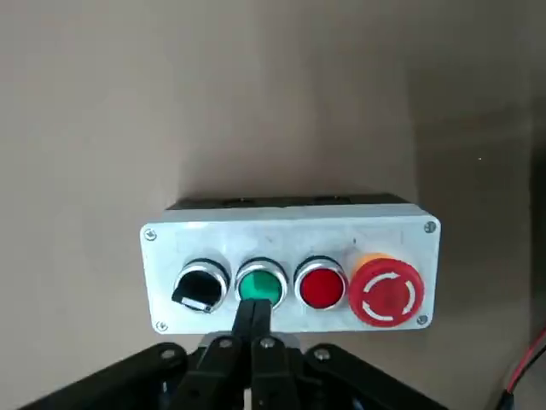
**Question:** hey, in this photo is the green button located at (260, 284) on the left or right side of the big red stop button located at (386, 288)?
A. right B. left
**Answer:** B. left

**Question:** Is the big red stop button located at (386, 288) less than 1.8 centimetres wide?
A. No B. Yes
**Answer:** A. No

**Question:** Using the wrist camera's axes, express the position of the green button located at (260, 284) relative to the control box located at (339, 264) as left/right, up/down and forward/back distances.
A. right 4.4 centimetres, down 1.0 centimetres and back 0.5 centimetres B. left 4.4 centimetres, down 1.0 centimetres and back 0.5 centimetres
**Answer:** B. left 4.4 centimetres, down 1.0 centimetres and back 0.5 centimetres

